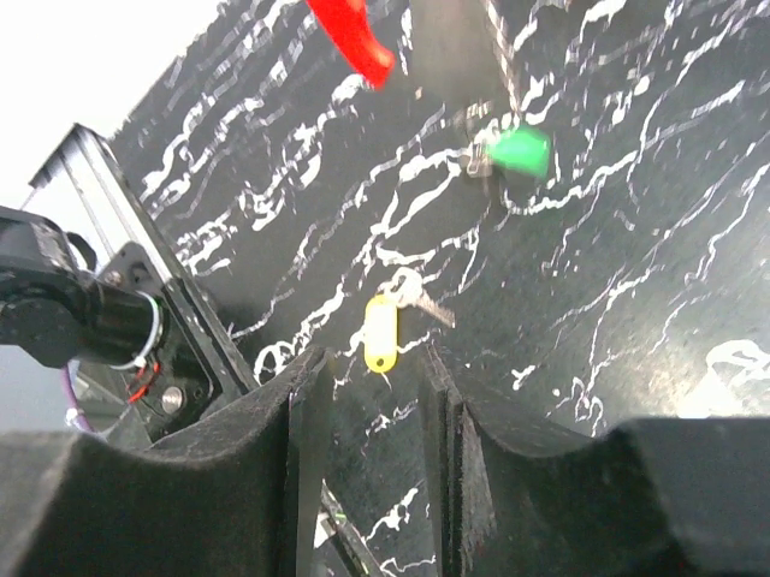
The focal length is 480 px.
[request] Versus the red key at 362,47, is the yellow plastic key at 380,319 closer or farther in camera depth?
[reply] farther
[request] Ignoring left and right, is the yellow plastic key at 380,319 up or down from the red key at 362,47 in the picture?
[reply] down
